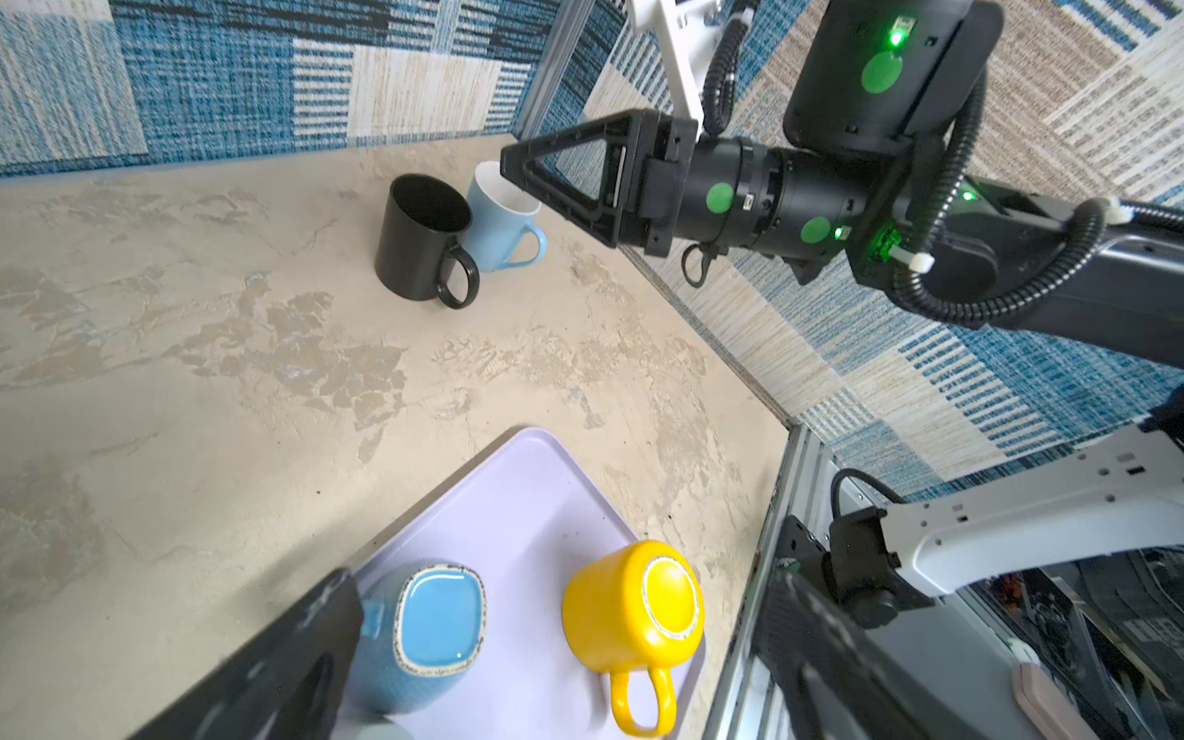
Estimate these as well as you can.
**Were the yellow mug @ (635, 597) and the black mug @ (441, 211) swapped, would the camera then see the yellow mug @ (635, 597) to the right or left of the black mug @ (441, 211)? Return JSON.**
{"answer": "left"}

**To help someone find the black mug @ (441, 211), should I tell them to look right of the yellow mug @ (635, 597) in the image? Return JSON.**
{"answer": "no"}

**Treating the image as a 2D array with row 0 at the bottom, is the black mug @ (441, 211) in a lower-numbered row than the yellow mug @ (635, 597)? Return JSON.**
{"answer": "no"}

